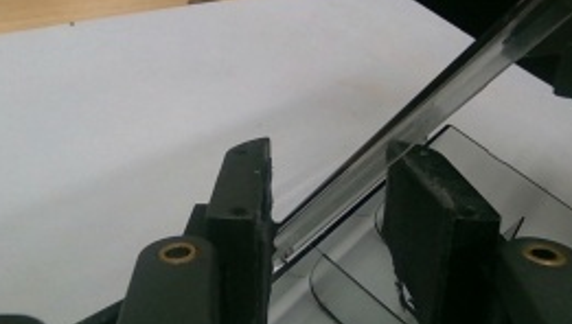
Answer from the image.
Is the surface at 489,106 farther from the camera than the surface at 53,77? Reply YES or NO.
YES
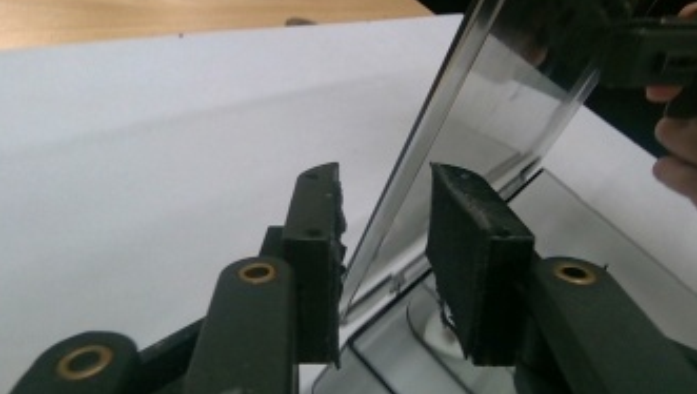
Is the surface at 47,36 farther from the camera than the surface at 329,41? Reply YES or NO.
NO
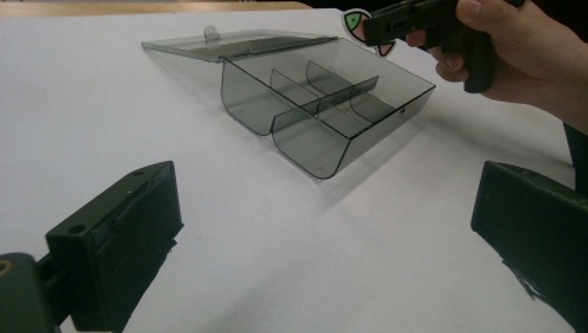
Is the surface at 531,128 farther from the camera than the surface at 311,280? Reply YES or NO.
YES
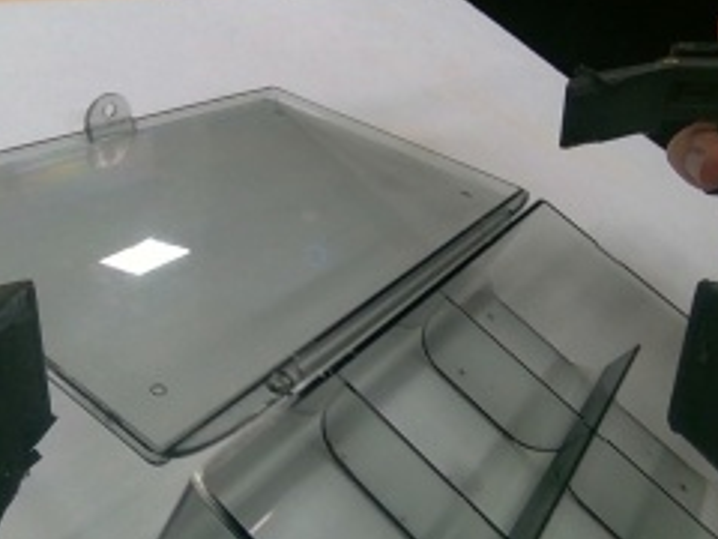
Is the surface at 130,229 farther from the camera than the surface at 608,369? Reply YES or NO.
NO
